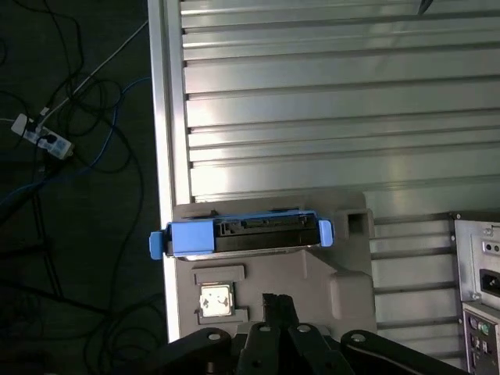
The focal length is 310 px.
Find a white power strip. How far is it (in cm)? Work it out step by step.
Position in the image: (61, 148)
Edges: (15, 121), (71, 154)
Size in the image = sqrt((71 - 15)^2 + (154 - 121)^2) = 65 px
Actual size: about 22.9 cm
Distance = focal length * actual size / size in the image = 310 * 22.9 / 65 = 109.2 cm
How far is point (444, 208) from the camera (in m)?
0.354
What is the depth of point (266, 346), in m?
0.096
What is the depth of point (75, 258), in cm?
112.3
